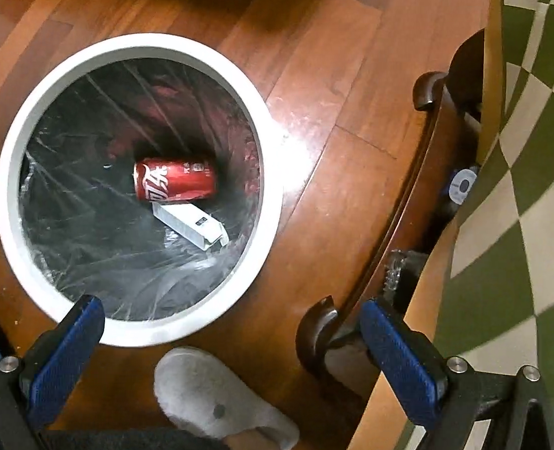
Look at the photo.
Figure out whether the grey slipper at (219, 395) or pixel (70, 107) is nearer the camera.
A) the grey slipper at (219, 395) B) pixel (70, 107)
-> B)
How far away does the carton at (190, 224) sit from the point where this was shot?
A) 201mm B) 101mm C) 401mm D) 50mm
-> C)
For this image, determine the depth of the can at (175, 180).
A) 378mm B) 185mm C) 775mm D) 1587mm
-> A)
Would pixel (189, 403) be more than 800mm from the camera in this shot?
A) No B) Yes
-> A)
What's the camera's distance to pixel (417, 235)?
A) 416mm B) 1673mm C) 3354mm D) 834mm
-> A)
Of pixel (173, 233) and pixel (37, 419), which lies nearer to the camera?
A) pixel (173, 233) B) pixel (37, 419)
-> B)
With pixel (487, 304) as zero, what's the depth of pixel (496, 201)?
A) 80mm B) 51mm
-> B)
How far is the can at (175, 180) to the carton at (190, 224)?
A) 43mm B) 62mm
-> B)
